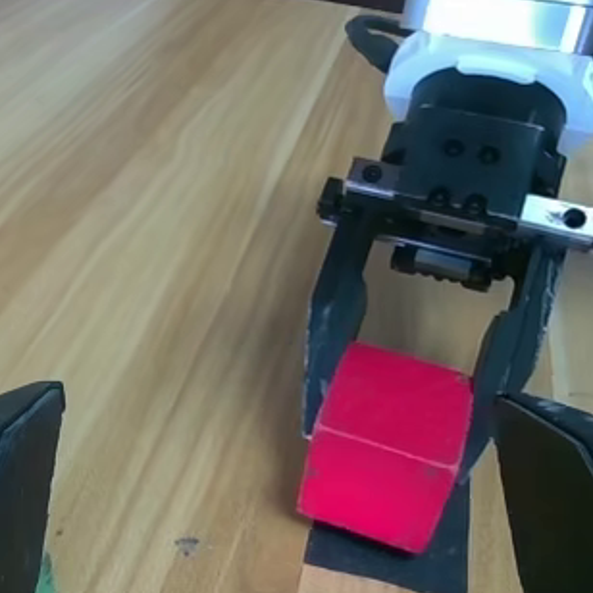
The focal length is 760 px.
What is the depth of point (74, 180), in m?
0.389
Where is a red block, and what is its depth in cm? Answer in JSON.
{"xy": [387, 443], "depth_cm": 20.7}
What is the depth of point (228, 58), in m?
0.549
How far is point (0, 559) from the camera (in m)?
0.090
